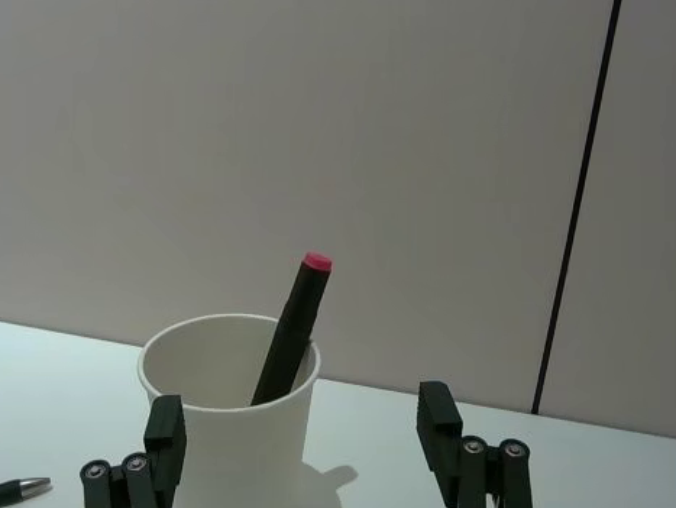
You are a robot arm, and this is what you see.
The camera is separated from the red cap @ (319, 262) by 28.6 cm.
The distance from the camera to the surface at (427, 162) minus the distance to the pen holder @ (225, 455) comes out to 13.4 cm.
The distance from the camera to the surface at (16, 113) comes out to 43.3 cm.
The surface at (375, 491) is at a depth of 36.9 cm.
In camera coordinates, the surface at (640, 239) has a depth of 37.8 cm.
